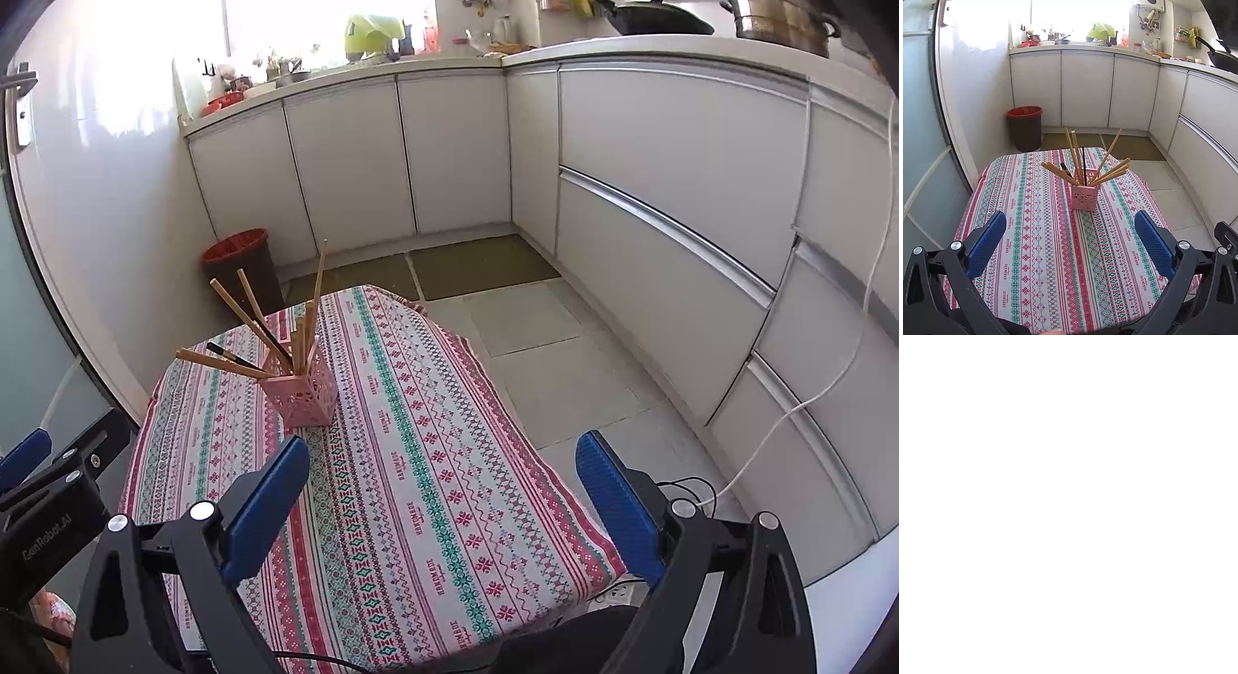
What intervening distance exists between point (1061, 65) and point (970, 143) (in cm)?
86.7

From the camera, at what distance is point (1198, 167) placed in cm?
70.8

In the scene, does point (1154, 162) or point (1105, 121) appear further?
point (1105, 121)

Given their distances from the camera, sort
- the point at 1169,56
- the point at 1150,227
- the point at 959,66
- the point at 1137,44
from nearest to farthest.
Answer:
the point at 1150,227, the point at 959,66, the point at 1169,56, the point at 1137,44

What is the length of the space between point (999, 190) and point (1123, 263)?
0.450 meters

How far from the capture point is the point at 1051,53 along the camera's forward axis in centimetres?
96.1

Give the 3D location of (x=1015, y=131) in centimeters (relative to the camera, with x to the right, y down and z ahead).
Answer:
(-40.2, -26.0, 108.9)

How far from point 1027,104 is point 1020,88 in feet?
0.511

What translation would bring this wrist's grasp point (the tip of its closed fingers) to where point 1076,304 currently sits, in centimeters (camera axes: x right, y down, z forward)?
(1.0, 25.3, 11.2)

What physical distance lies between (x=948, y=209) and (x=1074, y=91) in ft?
3.780

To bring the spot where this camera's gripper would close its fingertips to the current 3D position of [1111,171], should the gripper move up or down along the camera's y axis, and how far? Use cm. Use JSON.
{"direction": "up", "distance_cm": 2.6}

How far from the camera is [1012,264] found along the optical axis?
312mm

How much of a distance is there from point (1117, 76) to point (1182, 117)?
0.591 metres

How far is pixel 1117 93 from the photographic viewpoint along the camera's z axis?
1164 mm

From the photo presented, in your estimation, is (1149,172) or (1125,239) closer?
(1125,239)

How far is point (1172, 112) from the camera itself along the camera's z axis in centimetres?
94.2

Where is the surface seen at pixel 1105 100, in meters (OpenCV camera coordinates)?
(0.283, -0.553, 1.201)

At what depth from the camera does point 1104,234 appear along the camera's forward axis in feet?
1.272

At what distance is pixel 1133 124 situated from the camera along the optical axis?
1336mm

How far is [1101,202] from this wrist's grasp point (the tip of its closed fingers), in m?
0.366

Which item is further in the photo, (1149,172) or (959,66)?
(1149,172)

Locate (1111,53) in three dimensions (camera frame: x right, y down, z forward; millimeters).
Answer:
(307, -873, 954)

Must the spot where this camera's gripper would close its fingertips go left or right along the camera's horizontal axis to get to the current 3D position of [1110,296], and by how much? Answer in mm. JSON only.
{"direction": "right", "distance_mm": 86}

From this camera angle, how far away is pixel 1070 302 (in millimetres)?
247

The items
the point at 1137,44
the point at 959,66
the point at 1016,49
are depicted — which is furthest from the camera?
the point at 1137,44

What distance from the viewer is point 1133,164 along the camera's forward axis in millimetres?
1077

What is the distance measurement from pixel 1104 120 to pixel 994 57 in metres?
1.009
